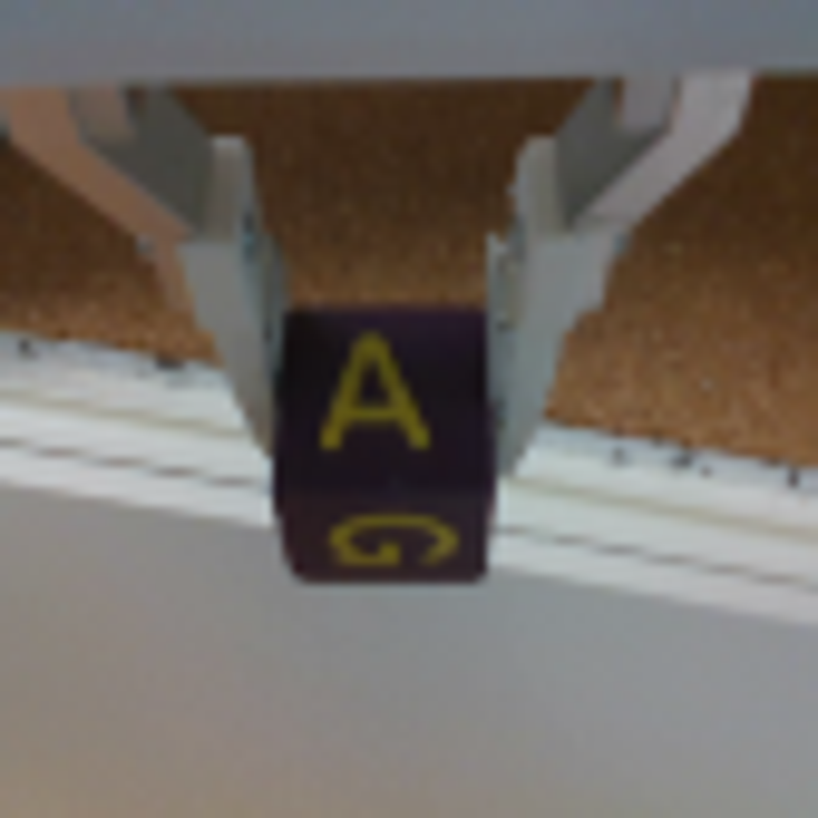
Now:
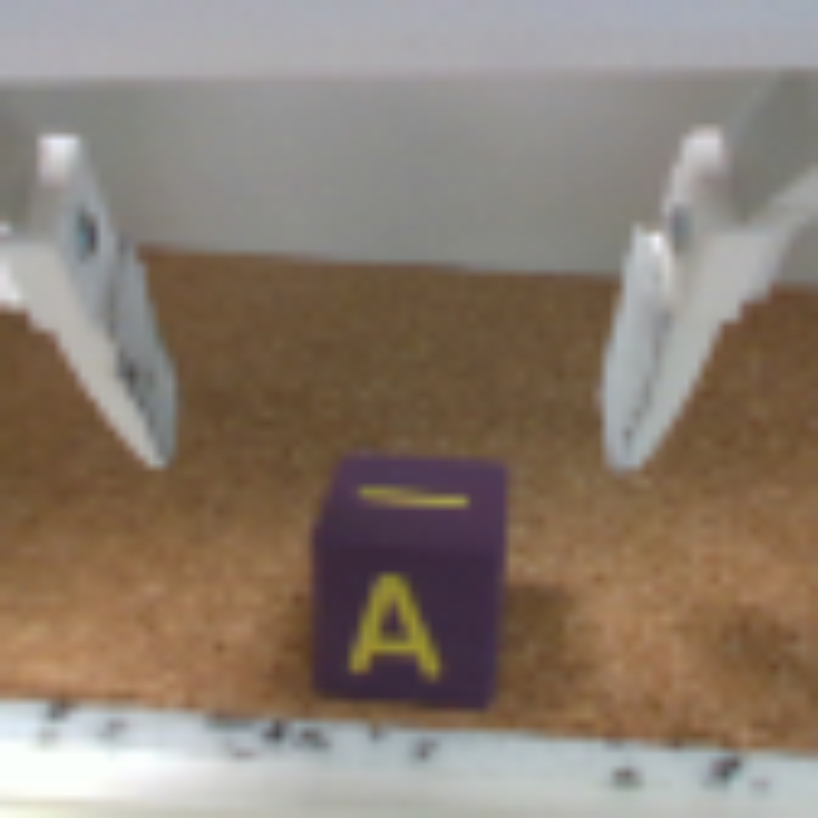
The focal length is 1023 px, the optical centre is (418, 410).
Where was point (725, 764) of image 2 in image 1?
[683, 453]
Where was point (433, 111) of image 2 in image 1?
out of view
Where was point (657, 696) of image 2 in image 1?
[646, 408]
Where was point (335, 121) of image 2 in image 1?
out of view
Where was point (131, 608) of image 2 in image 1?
hidden
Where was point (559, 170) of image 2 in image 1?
out of view
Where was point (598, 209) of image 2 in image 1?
out of view
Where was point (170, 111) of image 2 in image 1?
out of view
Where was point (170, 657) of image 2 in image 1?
hidden
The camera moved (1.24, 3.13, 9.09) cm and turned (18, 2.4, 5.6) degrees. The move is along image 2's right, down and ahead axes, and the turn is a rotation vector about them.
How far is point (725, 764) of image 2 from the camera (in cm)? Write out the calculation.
In image 1: (683, 453)
Lens distortion: small
Without the rotation = (683, 453) rotated by (-18, -2.4, -5.6) degrees = (672, 761)
Shift in x = 672 - 725 = -53 px
Pixels from centre = 672 - 418 = 254 px
Depth = (focal length × move right - pixels from centre × move ahead) / shift = (1023 × 1.24 - 254 × 9.09) / (-53) = (1268.52 - 2308.86) / (-53) = -1040.34 / (-53) = 19.6 cm
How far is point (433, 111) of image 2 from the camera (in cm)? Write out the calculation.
In image 1: out of view, so can't triangulate
Depth ≈ 42.5 cm
